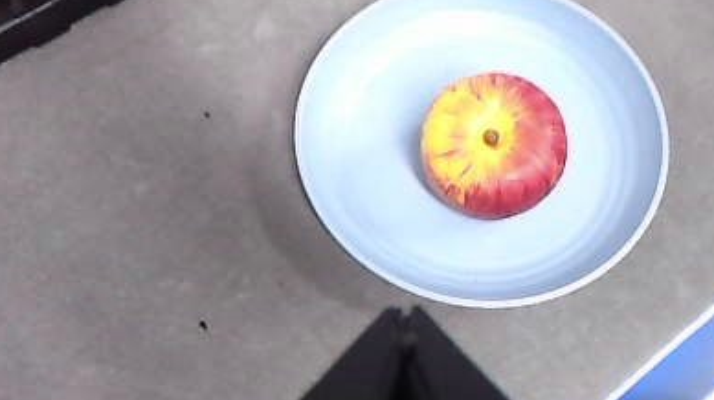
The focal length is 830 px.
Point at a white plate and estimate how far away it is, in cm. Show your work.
Location: (439, 32)
Endpoints: (294, 142), (667, 142)
Size in pixels = 667 - 294 = 373 px
True size ~ 19.7 cm
Depth = focal length * true size / size in pixels = 830 * 19.7 / 373 = 43.8 cm
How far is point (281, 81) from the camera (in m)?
0.480
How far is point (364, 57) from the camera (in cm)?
47.1
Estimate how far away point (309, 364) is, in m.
0.411
